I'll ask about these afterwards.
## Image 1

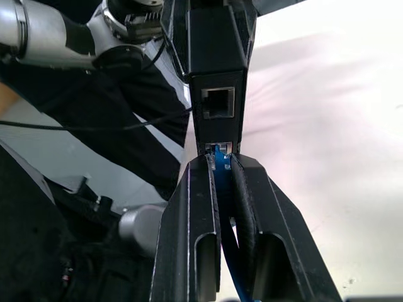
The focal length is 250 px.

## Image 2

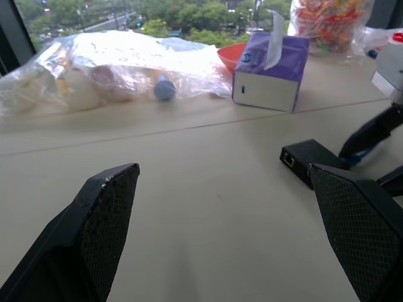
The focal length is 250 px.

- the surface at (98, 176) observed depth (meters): 0.08
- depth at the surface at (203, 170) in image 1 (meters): 0.08
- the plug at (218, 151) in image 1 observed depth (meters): 0.09
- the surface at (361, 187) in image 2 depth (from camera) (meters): 0.07
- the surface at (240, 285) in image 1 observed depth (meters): 0.07
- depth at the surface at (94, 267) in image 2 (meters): 0.06
